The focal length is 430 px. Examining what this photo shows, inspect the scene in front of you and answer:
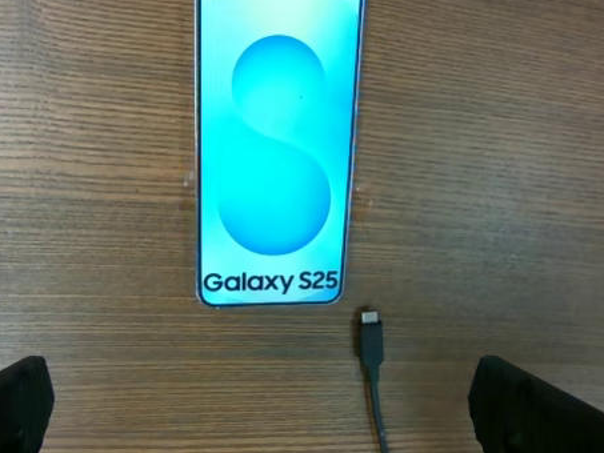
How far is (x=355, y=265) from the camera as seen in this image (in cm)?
22.2

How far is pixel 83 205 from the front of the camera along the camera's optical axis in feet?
0.600

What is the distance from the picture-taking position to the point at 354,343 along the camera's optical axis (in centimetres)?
23.2

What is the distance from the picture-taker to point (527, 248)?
245 millimetres

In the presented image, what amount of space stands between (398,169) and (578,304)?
0.465 feet

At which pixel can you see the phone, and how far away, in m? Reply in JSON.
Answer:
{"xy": [278, 144], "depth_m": 0.189}

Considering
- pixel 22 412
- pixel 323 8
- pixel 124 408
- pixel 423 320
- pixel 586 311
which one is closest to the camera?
pixel 22 412

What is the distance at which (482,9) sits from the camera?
20.9 cm

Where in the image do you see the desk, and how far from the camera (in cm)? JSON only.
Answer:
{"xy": [11, 185], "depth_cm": 17.4}

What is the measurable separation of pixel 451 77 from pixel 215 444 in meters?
0.221

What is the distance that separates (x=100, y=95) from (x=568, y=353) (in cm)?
29.2

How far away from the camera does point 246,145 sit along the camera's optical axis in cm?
18.6

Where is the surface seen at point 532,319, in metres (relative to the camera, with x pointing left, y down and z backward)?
(-0.131, 0.053, -0.257)

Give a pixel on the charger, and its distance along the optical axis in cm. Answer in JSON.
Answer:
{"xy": [372, 344], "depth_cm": 22.9}

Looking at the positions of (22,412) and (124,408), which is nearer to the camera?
(22,412)

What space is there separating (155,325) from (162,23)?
0.136 meters

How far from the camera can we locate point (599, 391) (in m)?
0.282

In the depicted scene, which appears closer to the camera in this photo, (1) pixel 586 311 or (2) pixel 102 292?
(2) pixel 102 292

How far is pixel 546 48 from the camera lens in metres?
0.221

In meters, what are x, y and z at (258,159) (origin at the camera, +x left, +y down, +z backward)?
(0.020, -0.029, -0.188)
